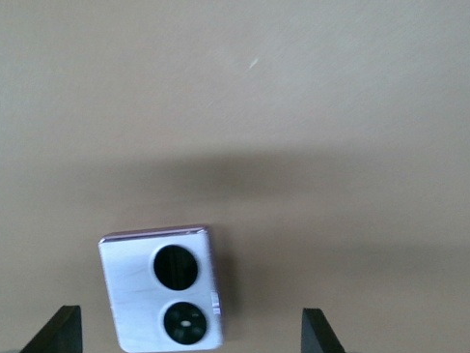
1. How far in the gripper's pointing direction does the lilac-white flip phone at column 163, row 292 lie beyond the fingertips?
0.083 m
2. How far should you strafe to line up with the lilac-white flip phone at column 163, row 292?
0.025 m to the left
